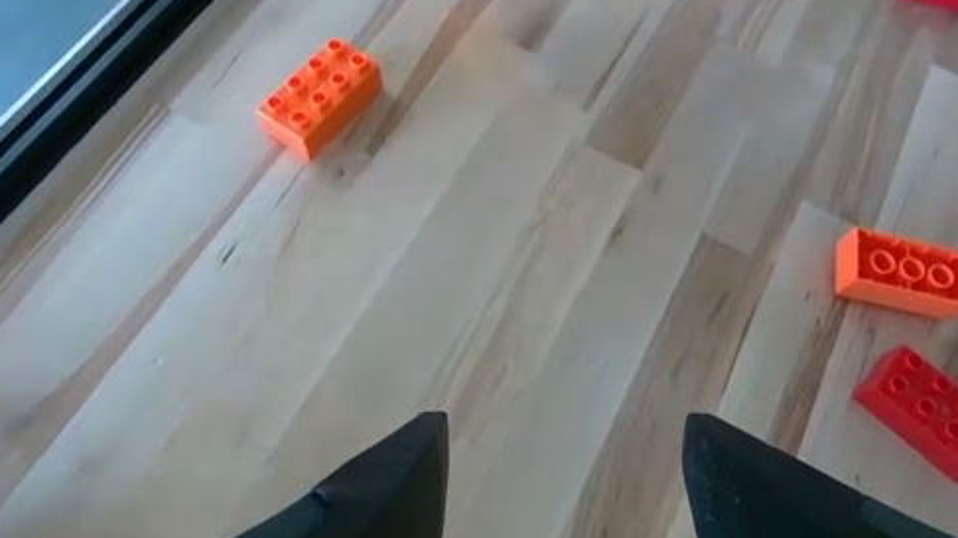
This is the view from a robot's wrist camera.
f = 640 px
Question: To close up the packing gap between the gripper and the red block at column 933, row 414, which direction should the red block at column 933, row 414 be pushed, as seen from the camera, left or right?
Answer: left

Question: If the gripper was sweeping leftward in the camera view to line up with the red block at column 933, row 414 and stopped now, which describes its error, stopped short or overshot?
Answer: overshot

